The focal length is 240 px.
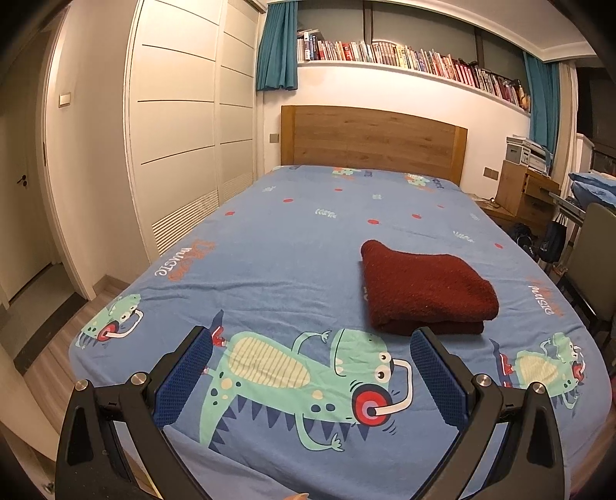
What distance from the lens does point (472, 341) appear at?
0.335 metres

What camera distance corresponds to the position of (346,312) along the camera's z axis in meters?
0.415

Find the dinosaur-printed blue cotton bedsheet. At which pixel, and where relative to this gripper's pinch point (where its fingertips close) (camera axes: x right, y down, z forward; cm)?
(292, 246), offset (-4.1, -6.4, 49.2)

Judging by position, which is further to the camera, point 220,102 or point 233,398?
point 220,102

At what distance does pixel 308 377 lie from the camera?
300mm

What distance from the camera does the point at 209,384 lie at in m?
0.281

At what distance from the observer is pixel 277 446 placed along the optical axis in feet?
0.694

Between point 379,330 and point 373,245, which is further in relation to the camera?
point 373,245

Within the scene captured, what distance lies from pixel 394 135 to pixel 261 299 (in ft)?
5.697

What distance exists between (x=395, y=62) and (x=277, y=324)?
2.053 metres

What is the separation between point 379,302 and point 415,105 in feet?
6.134

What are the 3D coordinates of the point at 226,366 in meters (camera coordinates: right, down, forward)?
(-0.120, 0.161, 0.310)

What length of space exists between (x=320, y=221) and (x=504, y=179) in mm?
1918

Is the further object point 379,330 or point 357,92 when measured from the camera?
point 357,92

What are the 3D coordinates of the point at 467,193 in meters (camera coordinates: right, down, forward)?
(1.362, -0.547, 1.656)

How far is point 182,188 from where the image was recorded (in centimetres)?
112.0

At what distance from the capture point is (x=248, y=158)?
1.833 meters

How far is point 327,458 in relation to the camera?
0.201 metres
